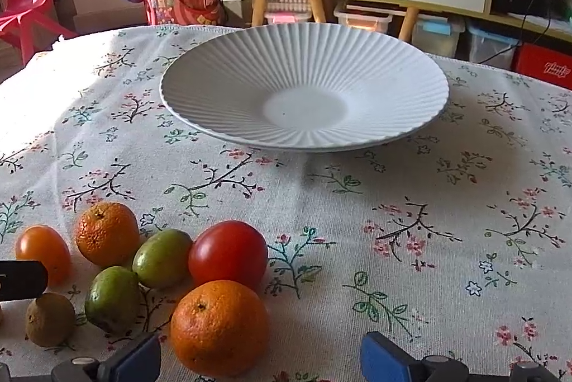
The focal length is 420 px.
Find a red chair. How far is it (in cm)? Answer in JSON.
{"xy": [18, 3], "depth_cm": 113.4}
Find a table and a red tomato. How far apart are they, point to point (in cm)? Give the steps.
Table: pixel (515, 221), depth ≈ 22.6 cm
Red tomato: pixel (228, 254), depth ≈ 18.2 cm
Offset across the image ≈ 17.5 cm
Depth offset = 22.6 - 18.2 = 4.4 cm
Total distance = √(offset across the image² + depth offset²) = √(17.5² + 4.4²) = 18.0 cm
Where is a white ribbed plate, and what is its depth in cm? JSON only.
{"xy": [403, 81], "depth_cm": 28.5}
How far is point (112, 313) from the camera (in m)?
0.180
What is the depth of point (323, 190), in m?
0.243
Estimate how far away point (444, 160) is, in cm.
26.7
